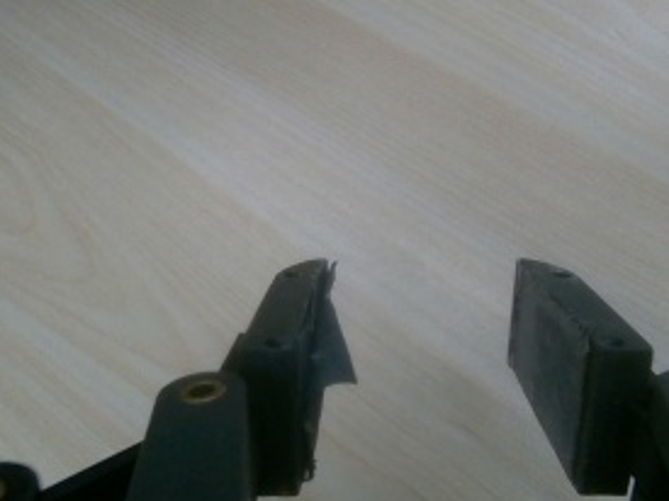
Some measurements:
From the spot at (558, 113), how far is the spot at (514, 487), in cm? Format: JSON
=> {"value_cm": 11.8}
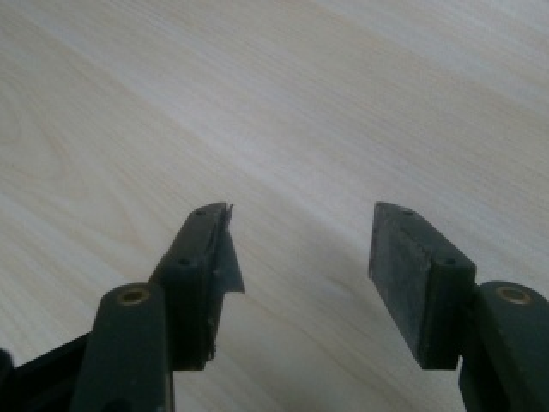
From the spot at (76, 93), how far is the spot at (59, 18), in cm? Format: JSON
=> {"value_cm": 4.8}
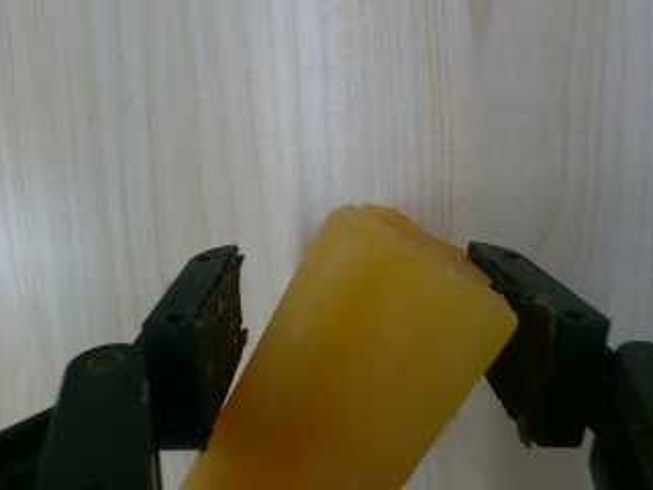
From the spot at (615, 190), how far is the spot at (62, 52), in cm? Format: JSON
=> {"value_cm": 17.9}
